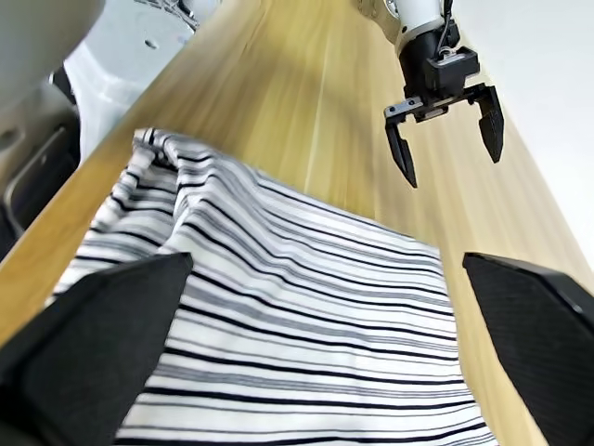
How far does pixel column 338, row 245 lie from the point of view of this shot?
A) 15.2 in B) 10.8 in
B)
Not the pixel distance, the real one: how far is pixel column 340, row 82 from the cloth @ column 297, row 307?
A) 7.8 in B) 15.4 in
B)
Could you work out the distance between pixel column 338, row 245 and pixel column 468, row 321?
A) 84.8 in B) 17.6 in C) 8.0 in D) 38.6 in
C)
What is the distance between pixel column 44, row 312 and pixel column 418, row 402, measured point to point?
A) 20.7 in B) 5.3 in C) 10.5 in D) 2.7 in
C)
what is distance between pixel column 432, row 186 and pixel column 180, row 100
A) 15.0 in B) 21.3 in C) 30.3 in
A)
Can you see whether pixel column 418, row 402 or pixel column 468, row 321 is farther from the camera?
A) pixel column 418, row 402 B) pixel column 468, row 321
B)
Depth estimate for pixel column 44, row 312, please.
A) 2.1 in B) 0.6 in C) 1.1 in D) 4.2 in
A)
